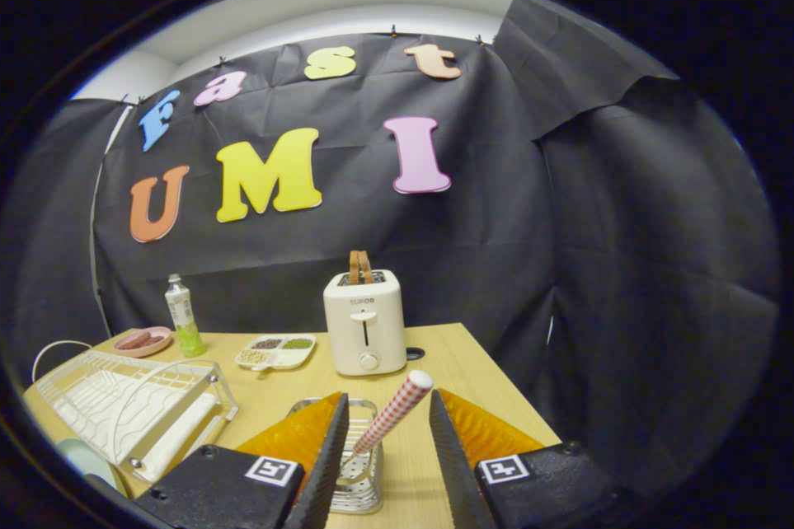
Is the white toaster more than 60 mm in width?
Yes
